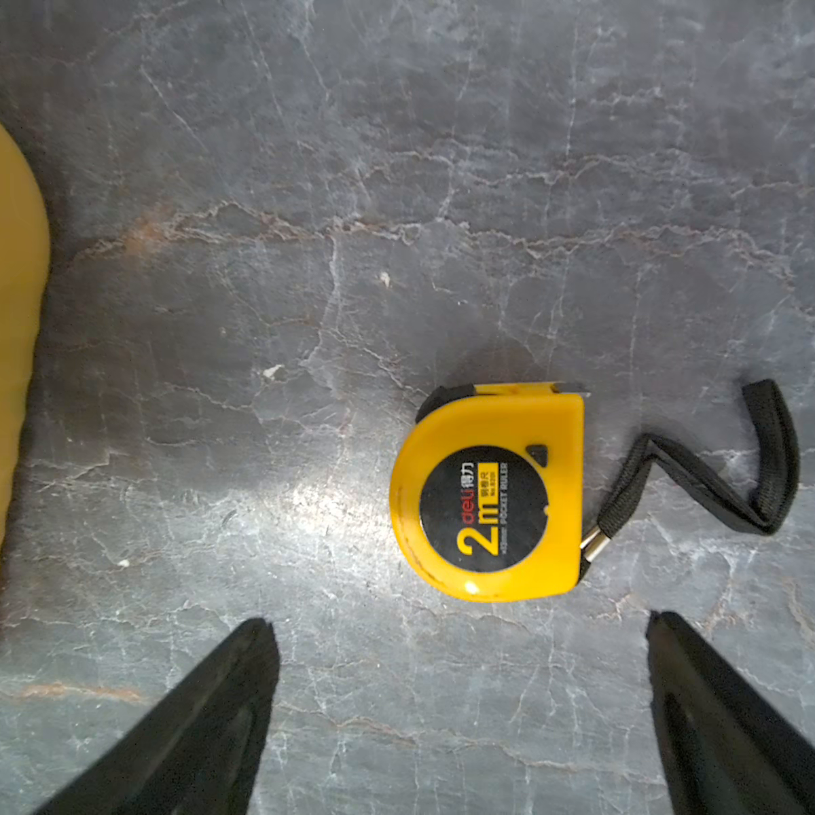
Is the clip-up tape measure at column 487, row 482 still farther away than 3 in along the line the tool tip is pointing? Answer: no
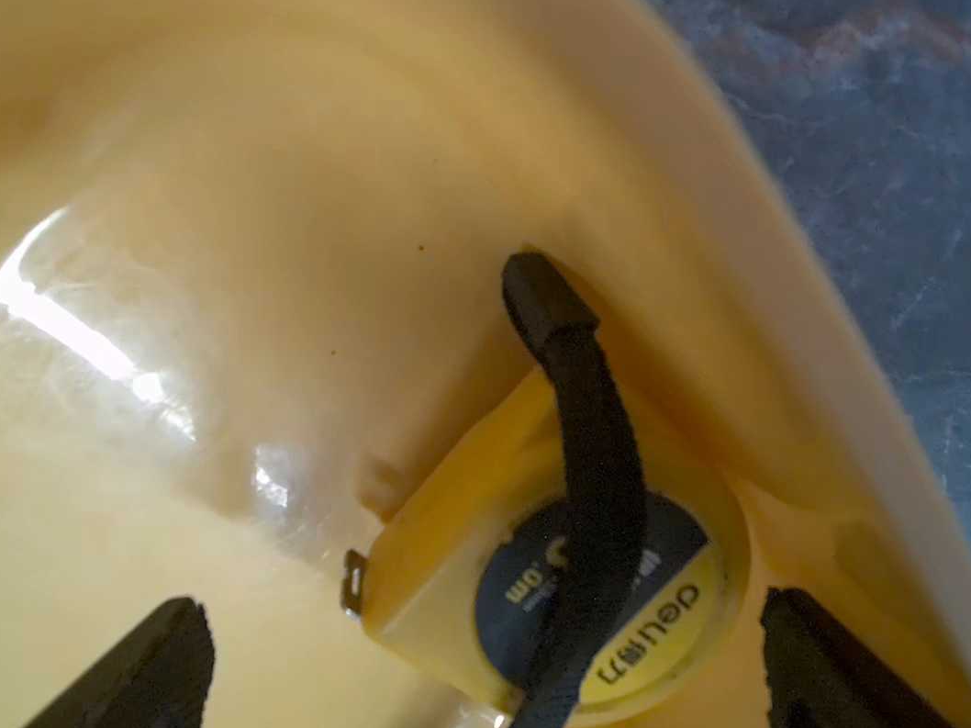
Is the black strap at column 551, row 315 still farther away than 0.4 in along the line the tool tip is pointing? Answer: yes
